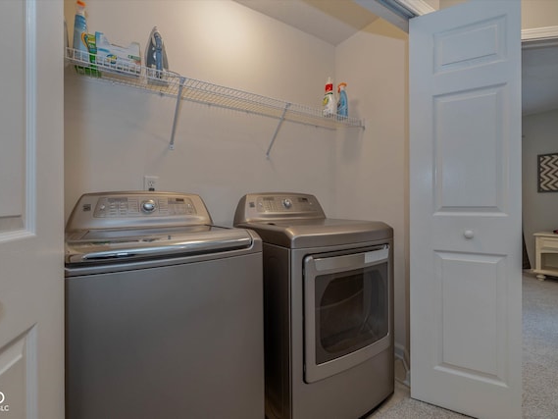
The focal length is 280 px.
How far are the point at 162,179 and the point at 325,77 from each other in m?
1.58

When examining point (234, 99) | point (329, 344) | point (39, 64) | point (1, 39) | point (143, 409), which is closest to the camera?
point (1, 39)

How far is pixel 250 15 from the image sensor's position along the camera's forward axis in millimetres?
1903

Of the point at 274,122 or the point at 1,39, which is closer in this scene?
the point at 1,39

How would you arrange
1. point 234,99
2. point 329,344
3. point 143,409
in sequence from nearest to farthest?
point 143,409 → point 329,344 → point 234,99

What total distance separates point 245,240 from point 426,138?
114 cm

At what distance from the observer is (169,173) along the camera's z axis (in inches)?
62.7

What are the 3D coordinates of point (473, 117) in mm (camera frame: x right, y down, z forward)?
(971, -461, 1398)

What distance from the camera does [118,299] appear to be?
84cm

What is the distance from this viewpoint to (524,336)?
2306 millimetres

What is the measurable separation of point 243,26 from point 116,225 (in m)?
1.53

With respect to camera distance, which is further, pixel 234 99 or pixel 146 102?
pixel 234 99

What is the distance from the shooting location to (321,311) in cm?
128

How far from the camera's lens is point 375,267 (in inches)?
57.5

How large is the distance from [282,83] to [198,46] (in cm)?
64

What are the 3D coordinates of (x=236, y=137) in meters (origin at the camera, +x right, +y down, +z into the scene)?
(-0.28, -0.48, 1.85)

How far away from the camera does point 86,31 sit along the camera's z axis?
121 cm

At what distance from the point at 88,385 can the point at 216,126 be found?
142 cm

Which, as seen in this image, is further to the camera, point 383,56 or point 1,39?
point 383,56

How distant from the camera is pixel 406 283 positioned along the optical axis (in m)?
1.92

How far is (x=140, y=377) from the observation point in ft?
2.85

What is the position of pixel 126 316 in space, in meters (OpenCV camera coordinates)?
(-0.46, 0.33, 0.85)

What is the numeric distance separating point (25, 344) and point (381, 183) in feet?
6.59
